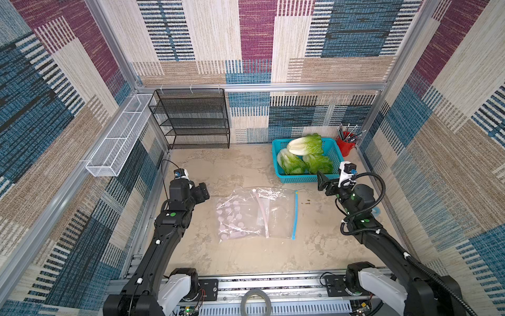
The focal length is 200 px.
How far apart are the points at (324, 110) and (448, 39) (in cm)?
52.0
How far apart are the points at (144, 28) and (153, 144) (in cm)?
56.6
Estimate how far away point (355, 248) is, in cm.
84.2
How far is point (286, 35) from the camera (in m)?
0.80
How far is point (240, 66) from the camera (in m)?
0.90
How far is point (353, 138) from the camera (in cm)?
104.0
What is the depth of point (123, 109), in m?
0.84
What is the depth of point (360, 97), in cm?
103.4
